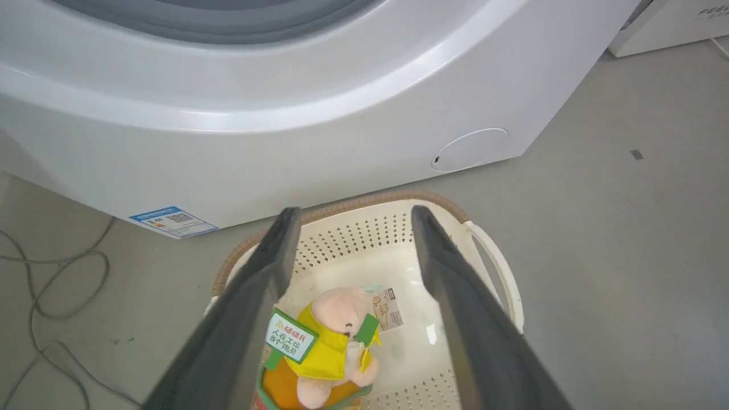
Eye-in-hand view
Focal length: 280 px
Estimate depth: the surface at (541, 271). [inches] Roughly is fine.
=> 17
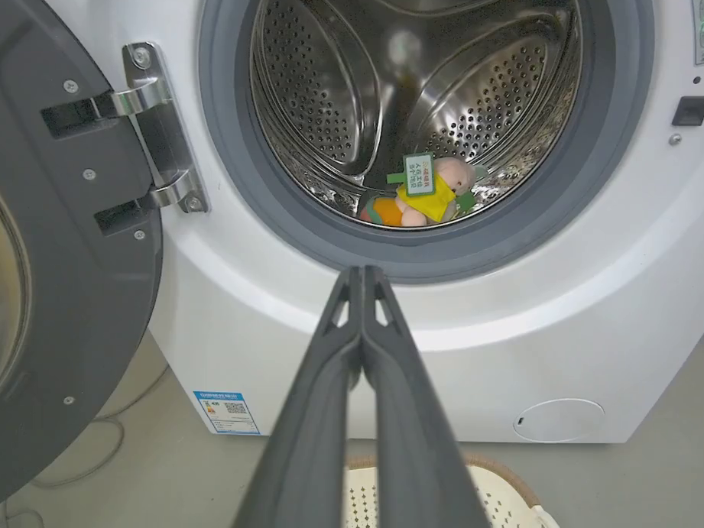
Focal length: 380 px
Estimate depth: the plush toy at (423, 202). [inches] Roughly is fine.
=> 19
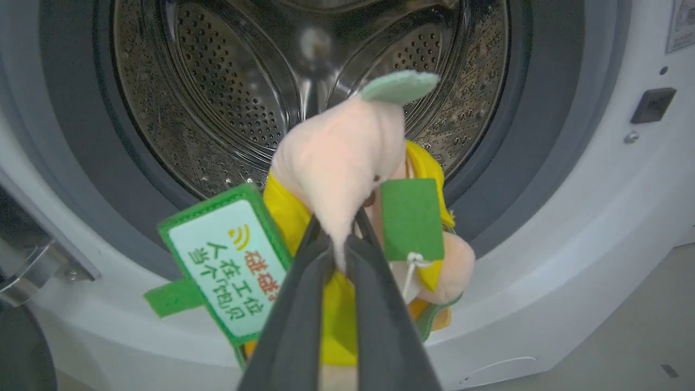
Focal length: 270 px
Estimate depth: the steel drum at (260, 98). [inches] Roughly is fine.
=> 20
